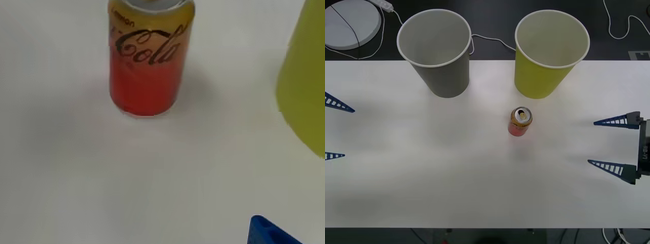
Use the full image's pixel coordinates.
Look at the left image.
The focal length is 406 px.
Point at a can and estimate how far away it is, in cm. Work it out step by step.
Pixel: (149, 42)
Endpoints: (109, 41), (189, 41)
Span in the image = 189 - 109 = 80 px
Physical span ~ 6.1 cm
Distance = focal length * physical span / span in the image = 406 * 6.1 / 80 = 31.0 cm
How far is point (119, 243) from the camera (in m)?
0.305
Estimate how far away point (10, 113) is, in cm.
37.6
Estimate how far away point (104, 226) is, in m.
0.314
